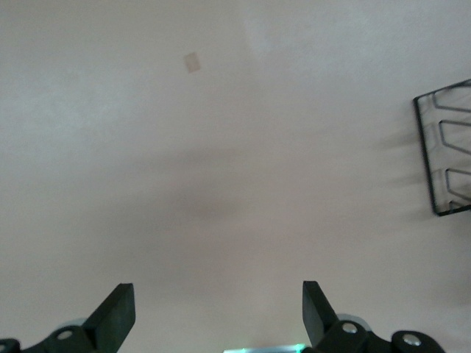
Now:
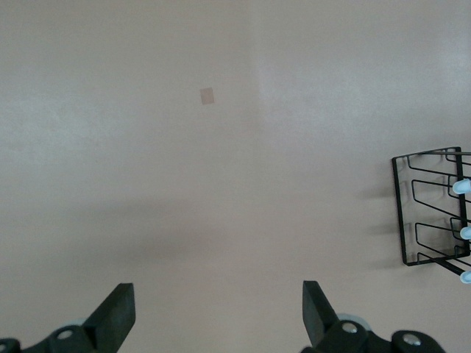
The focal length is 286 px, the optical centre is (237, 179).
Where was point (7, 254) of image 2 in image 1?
[43, 245]
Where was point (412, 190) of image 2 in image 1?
[440, 133]
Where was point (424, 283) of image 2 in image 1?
[459, 232]
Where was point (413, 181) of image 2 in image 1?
[440, 122]
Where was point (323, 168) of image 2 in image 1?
[332, 122]
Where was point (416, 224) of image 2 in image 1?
[447, 171]
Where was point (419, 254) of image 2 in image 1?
[451, 203]
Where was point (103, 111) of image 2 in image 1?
[91, 98]
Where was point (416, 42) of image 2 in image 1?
out of view
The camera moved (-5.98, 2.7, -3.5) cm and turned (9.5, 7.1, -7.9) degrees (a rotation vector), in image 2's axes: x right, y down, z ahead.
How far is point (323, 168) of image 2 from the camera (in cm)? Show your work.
In image 1: (332, 122)
Lens distortion: small
Without the rotation = (332, 122) rotated by (-9.5, -7.1, 7.9) degrees = (296, 182)
Parallax in x = 296 - 323 = -27 px
Pixels from centre = 296 - 237 = 59 px
Depth = (focal length * move right - pixels from centre * move ahead) / parallax = (286 * (-5.98) - 59 * (-3.5)) / (-27) = (-1710.28 - (-206.5)) / (-27) = -1503.78 / (-27) = 55.7 cm
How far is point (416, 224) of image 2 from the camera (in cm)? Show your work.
In image 1: (447, 171)
Lens distortion: small
Without the rotation = (447, 171) rotated by (-9.5, -7.1, 7.9) degrees = (396, 242)
Parallax in x = 396 - 416 = -20 px
Pixels from centre = 396 - 237 = 159 px
Depth = (focal length * move right - pixels from centre * move ahead) / parallax = (286 * (-5.98) - 159 * (-3.5)) / (-20) = (-1710.28 - (-556.5)) / (-20) = -1153.78 / (-20) = 57.7 cm
